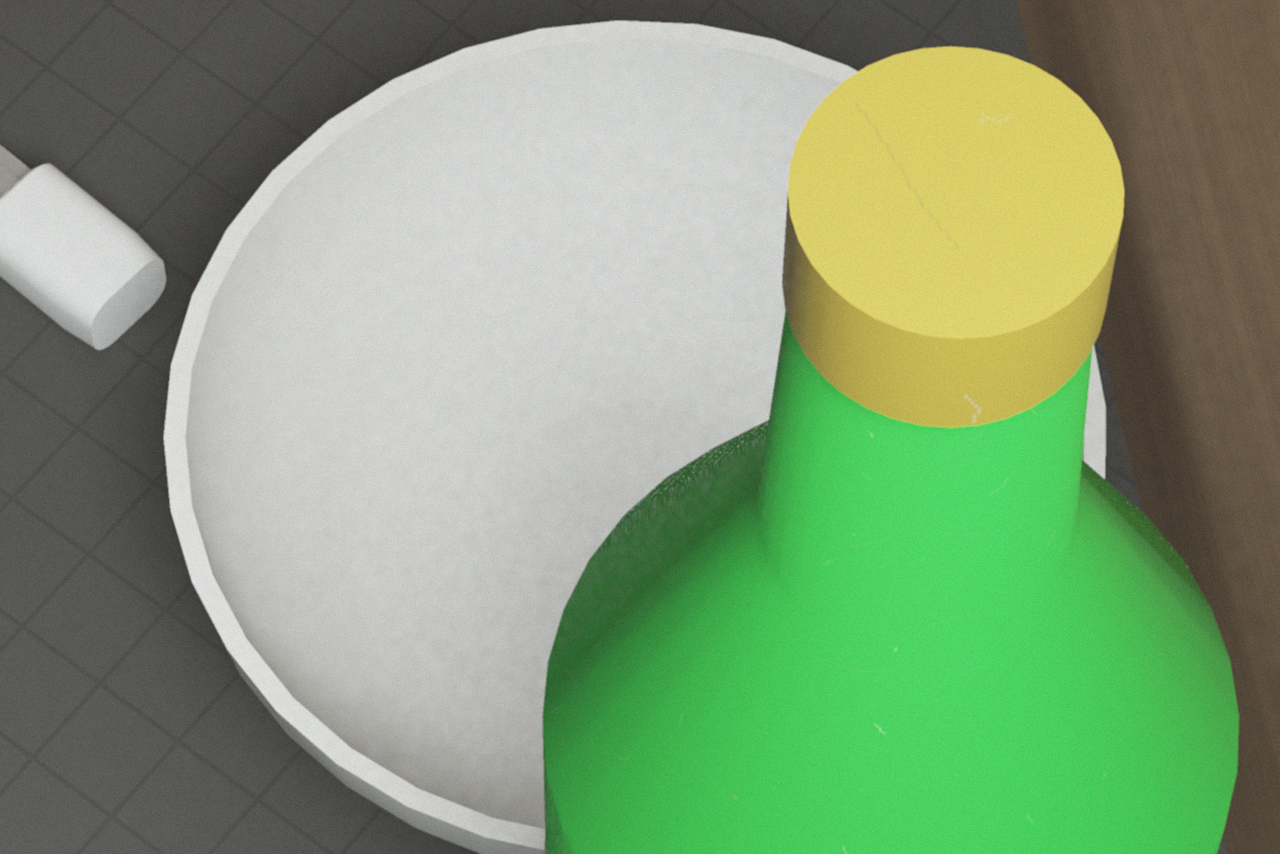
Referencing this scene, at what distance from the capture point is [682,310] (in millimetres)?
785

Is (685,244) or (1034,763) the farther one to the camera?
(685,244)

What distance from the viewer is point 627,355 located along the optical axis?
0.785 m

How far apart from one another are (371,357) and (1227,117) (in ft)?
0.514

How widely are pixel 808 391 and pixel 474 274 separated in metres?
0.307

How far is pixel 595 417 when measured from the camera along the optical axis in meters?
0.781

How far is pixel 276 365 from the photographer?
760 millimetres

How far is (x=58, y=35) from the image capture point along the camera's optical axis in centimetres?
81.7

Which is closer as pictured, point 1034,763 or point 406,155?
point 1034,763

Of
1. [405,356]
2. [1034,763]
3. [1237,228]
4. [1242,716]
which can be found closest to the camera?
[1034,763]

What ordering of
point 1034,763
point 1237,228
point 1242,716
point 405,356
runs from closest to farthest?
point 1034,763 < point 1237,228 < point 1242,716 < point 405,356

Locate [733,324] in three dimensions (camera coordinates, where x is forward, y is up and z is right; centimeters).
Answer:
(78.4, 1.6, 1.4)

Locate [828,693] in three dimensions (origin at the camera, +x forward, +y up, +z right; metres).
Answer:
(0.513, -0.027, 0.019)

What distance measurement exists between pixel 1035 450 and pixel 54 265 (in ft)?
1.082

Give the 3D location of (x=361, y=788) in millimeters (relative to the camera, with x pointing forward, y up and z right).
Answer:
(711, -50, -39)

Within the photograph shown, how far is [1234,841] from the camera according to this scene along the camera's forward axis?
0.747m

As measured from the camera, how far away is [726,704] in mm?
523

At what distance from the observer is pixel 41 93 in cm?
81.2

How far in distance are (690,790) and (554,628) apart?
0.766 feet

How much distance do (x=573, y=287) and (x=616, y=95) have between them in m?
0.032

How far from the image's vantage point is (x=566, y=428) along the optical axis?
781mm

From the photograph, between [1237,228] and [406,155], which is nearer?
[1237,228]

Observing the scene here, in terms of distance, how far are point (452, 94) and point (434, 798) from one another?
11.5 cm
